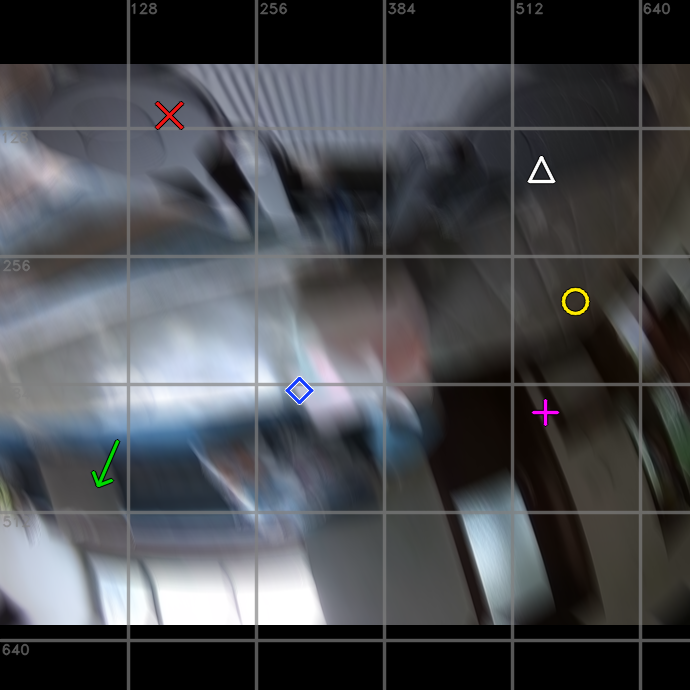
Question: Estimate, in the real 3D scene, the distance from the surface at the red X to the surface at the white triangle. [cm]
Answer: roughly 8.0 centimeters

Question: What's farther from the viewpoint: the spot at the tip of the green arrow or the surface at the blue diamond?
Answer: the spot at the tip of the green arrow

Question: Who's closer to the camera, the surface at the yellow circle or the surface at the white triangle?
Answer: the surface at the white triangle

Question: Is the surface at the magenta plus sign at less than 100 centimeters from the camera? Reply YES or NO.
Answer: NO

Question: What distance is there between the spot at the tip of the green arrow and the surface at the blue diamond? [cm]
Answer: roughly 187.5 centimeters

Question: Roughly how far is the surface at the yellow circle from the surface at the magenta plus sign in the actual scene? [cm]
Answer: roughly 198.8 centimeters

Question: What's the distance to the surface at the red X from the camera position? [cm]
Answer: roughly 4.4 centimeters

